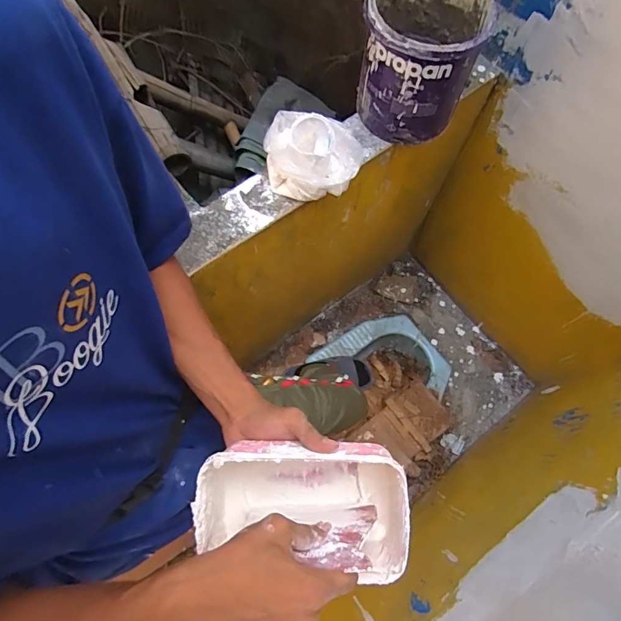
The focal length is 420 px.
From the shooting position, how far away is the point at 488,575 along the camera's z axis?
60.0 cm

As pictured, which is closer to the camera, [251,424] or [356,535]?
[356,535]

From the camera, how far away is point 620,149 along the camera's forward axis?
2.432ft

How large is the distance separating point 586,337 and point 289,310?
741 mm

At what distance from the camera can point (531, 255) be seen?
1.038 meters

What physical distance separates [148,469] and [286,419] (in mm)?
182

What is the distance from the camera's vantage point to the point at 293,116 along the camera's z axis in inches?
27.58

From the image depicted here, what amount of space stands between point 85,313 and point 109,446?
5.94 inches

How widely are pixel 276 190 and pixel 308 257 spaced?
0.750 ft

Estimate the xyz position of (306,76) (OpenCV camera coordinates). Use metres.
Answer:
(-0.012, -0.737, 1.344)

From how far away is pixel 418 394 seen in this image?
1.290m

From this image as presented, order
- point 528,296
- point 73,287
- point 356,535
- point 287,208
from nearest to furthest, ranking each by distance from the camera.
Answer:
point 73,287
point 356,535
point 287,208
point 528,296

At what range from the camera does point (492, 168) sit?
97.3 cm

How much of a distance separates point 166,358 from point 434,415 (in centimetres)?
100.5

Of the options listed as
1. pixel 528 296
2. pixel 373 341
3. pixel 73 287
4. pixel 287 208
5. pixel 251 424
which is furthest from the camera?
pixel 373 341

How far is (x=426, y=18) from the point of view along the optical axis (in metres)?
0.716

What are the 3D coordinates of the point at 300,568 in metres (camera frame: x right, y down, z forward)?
(-0.007, 0.185, 0.293)

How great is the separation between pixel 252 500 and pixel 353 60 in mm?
1157

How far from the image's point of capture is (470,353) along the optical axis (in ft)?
4.531

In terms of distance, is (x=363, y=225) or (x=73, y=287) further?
(x=363, y=225)

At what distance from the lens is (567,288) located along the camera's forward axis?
3.298 ft

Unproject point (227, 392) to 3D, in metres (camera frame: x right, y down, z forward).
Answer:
(-0.089, 0.088, 0.446)

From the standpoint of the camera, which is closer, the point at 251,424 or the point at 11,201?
the point at 11,201
